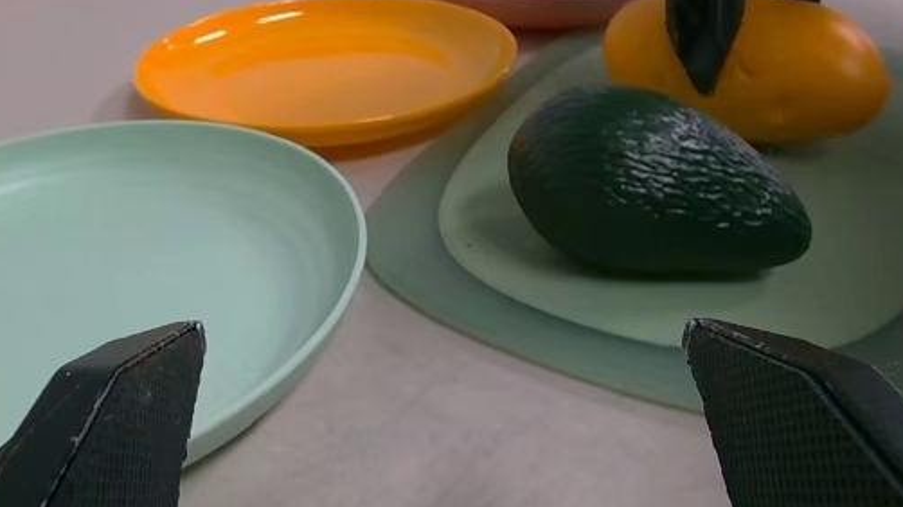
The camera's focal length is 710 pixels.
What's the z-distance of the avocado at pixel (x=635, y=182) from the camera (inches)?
roughly 7.9 inches
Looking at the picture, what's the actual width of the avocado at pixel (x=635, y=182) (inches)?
roughly 2.2 inches
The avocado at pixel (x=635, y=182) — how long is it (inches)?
roughly 3.1 inches
